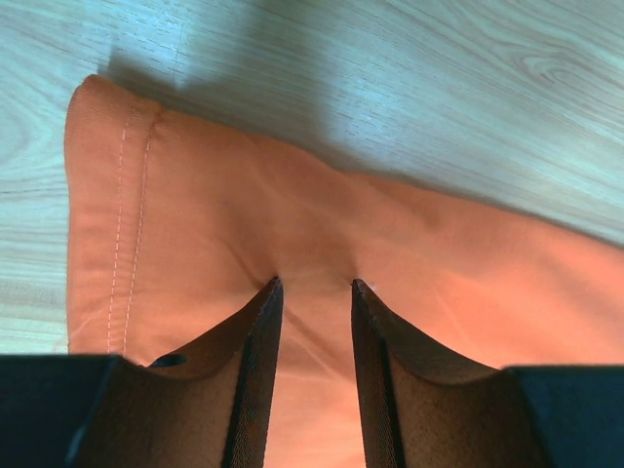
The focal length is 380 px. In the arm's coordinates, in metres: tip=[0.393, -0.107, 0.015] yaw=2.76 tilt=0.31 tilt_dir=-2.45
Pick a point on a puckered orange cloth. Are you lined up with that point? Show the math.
Puckered orange cloth: pixel (193, 210)
Going straight down, the gripper lands at: (314, 284)
Offset right in the image ≈ -0.039 m
Offset up in the image ≈ 0.039 m
Image right, in the arm's axes = (cos(yaw), sin(yaw)) = (cos(2.76), sin(2.76)) = (-0.928, 0.372)
Image up, in the arm's axes = (-sin(yaw), cos(yaw)) = (-0.372, -0.928)
Move = offset right × image right + offset up × image up = -0.039 × (-0.928, 0.372) + 0.039 × (-0.372, -0.928) = (0.022, -0.051) m
Goal = tip + move = (0.393, -0.107) + (0.022, -0.051) = (0.415, -0.158) m
Distance to move = √(0.022² + (-0.051)²) = 0.056 m
Lined up (within 0.02 m)? 0.056 ≥ 0.02, so no
